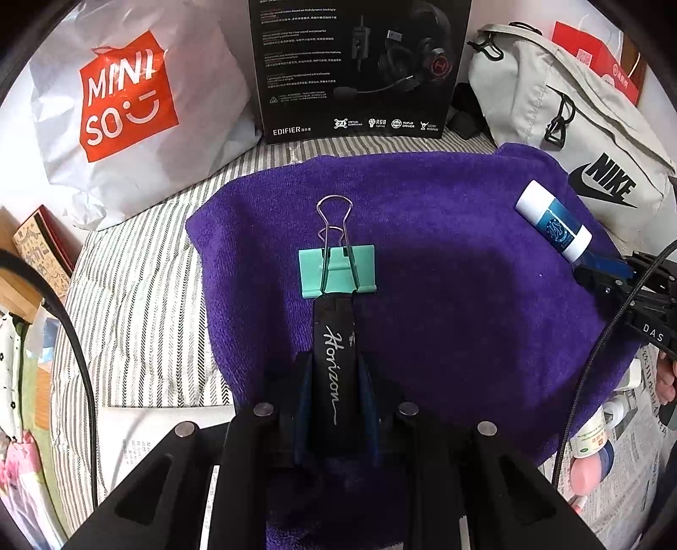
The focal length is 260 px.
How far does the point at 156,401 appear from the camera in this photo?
0.385 feet

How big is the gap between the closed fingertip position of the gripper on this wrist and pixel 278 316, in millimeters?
38

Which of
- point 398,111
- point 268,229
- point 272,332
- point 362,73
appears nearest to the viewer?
point 272,332

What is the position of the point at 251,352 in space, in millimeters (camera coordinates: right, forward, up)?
(-36, 106, -25)

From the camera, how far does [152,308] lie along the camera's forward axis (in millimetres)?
148

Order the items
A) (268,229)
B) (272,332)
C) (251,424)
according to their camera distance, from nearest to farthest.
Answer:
(251,424) → (272,332) → (268,229)

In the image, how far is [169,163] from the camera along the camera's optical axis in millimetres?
163

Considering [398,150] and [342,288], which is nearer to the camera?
[342,288]

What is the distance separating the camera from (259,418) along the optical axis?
0.072 metres

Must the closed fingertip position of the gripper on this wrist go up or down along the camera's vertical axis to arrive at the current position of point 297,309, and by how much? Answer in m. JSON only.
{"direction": "up", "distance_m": 0.026}

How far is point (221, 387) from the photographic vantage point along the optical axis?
0.125m

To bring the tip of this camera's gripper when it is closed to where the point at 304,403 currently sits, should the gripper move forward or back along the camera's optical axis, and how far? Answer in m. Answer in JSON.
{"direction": "back", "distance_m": 0.045}

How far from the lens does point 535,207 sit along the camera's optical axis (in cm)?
16.3

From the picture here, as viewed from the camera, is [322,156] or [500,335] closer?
[500,335]

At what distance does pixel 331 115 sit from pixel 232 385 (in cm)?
25.8

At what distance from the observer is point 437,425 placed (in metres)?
0.066

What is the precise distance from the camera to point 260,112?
0.707 ft

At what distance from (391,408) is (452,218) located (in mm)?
156

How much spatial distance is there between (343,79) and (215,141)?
0.135 metres

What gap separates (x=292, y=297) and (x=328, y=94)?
0.206 meters

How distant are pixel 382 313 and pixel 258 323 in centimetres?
6.6

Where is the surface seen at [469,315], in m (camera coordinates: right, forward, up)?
(0.080, 0.139, -0.013)

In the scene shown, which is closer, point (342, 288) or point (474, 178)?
point (342, 288)

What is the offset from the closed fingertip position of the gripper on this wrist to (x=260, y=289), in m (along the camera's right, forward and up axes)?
(-0.039, 0.003, 0.037)

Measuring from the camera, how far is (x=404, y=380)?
12.3cm

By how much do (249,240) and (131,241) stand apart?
14.2cm

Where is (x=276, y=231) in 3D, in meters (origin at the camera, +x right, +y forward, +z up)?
(-0.036, 0.158, 0.039)
